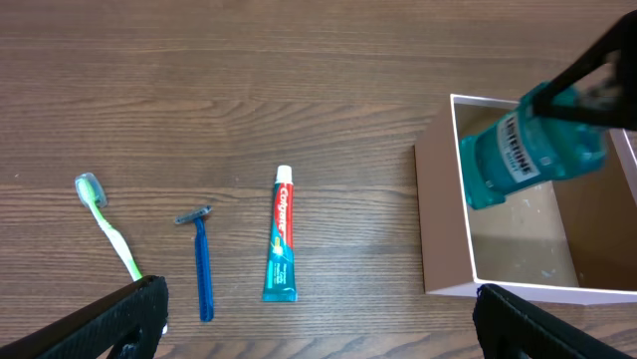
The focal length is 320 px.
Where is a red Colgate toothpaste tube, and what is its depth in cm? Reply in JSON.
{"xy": [280, 288], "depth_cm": 32.4}
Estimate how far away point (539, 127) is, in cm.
23.8
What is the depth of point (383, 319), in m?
0.330
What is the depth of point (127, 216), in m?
0.347
